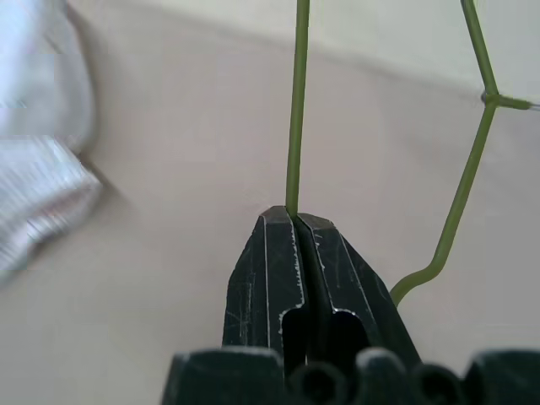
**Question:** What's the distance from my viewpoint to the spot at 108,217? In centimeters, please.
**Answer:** 15.0 cm.

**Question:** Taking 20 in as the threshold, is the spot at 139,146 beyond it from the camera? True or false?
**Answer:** False.

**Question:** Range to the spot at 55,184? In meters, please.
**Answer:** 0.143 m.

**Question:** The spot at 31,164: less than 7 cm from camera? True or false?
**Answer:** False.

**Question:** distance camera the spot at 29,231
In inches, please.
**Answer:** 5.5 in.

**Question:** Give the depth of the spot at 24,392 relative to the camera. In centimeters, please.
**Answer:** 11.7 cm.

